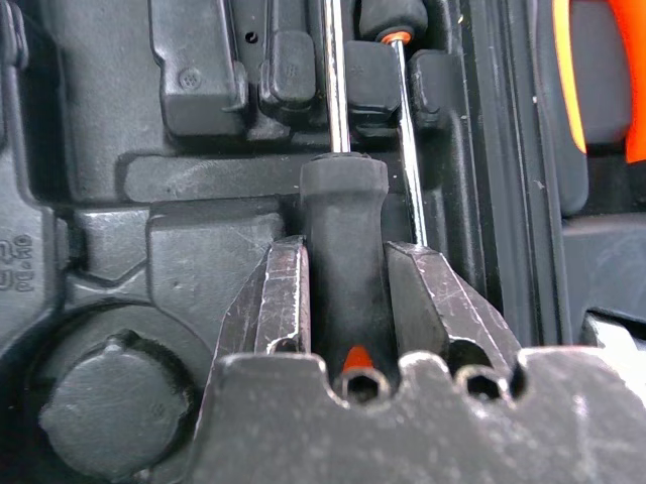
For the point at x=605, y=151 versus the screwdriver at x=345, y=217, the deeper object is the point at x=605, y=151.
